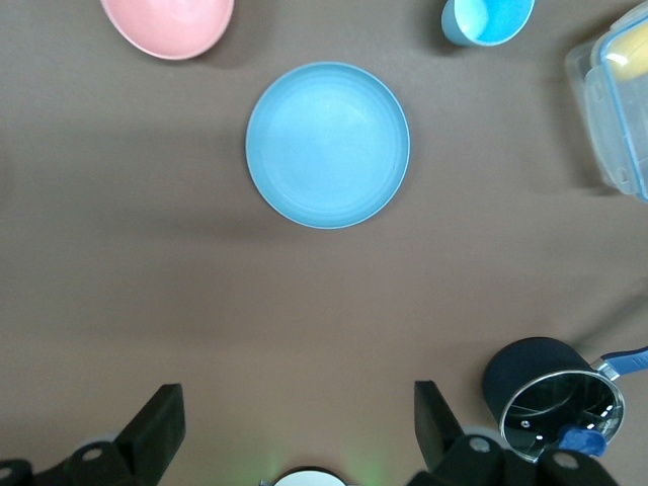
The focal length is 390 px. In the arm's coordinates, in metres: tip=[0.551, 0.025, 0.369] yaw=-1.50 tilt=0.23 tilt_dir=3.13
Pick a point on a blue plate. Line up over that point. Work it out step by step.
Blue plate: pixel (327, 144)
Where the gripper would land: (320, 196)
Offset right in the picture ≈ 0.010 m
Offset up in the picture ≈ 0.065 m
Picture right, in the arm's axes = (cos(yaw), sin(yaw)) = (cos(-1.50), sin(-1.50)) = (0.071, -0.997)
Picture up, in the arm's axes = (-sin(yaw), cos(yaw)) = (0.997, 0.071)
Move = offset right × picture right + offset up × picture up = 0.010 × (0.071, -0.997) + 0.065 × (0.997, 0.071) = (0.066, -0.005) m
New position = tip + move = (0.551, 0.025) + (0.066, -0.005) = (0.617, 0.020) m
Length of the move = √(0.066² + (-0.005)²) = 0.066 m
Lined up already (within 0.02 m)? 0.066 ≥ 0.02, so no
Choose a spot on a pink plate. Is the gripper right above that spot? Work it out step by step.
Pink plate: pixel (169, 29)
Where the gripper would land: (320, 196)
Offset right in the picture ≈ -0.169 m
Offset up in the picture ≈ 0.195 m
Picture right, in the arm's axes = (cos(yaw), sin(yaw)) = (cos(-1.50), sin(-1.50)) = (0.071, -0.997)
Picture up, in the arm's axes = (-sin(yaw), cos(yaw)) = (0.997, 0.071)
Move = offset right × picture right + offset up × picture up = -0.169 × (0.071, -0.997) + 0.195 × (0.997, 0.071) = (0.182, 0.182) m
New position = tip + move = (0.551, 0.025) + (0.182, 0.182) = (0.733, 0.207) m
Length of the move = √(0.182² + 0.182²) = 0.257 m
Lined up (within 0.02 m)? 0.257 ≥ 0.02, so no
